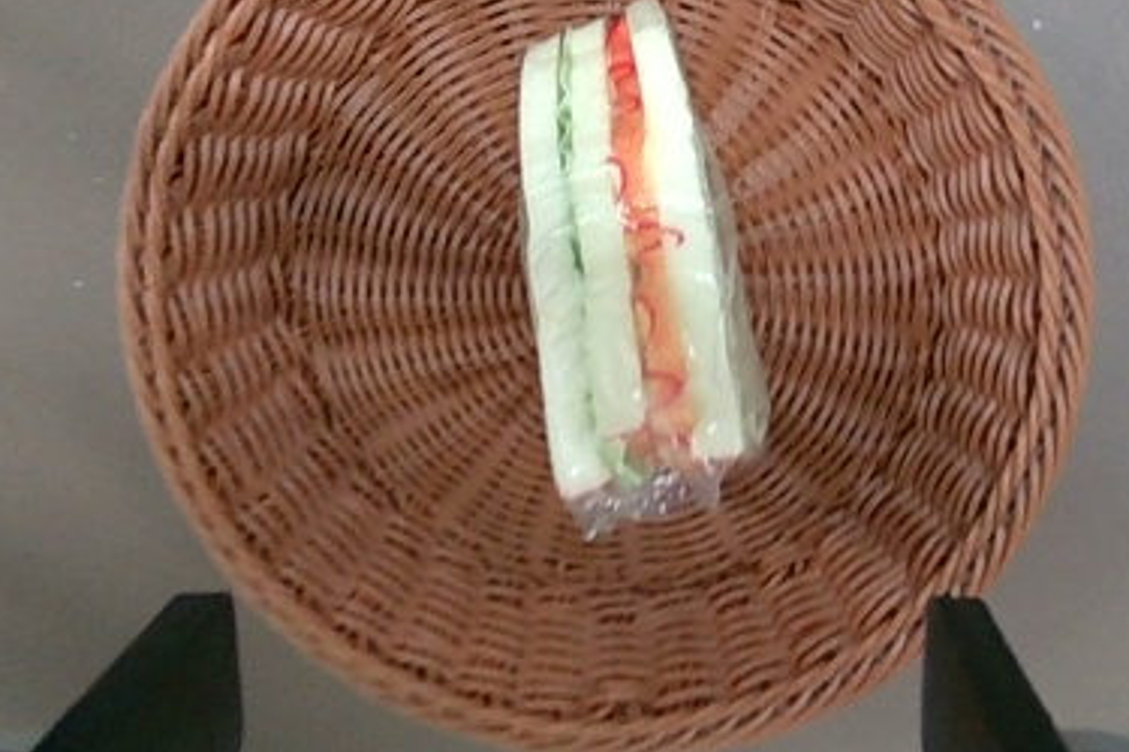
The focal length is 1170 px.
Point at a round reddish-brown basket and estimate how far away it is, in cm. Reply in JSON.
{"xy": [323, 302], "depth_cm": 39.4}
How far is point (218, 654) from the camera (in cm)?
14.3
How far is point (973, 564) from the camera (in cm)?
35.4
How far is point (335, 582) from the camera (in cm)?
38.1
